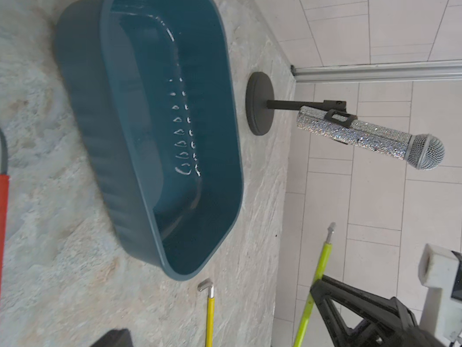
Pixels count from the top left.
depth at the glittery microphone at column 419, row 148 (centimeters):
41.3
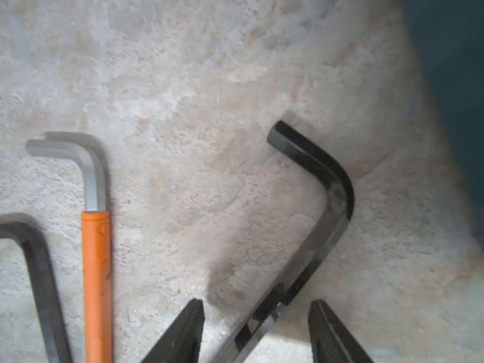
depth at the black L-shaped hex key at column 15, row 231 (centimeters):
11.3
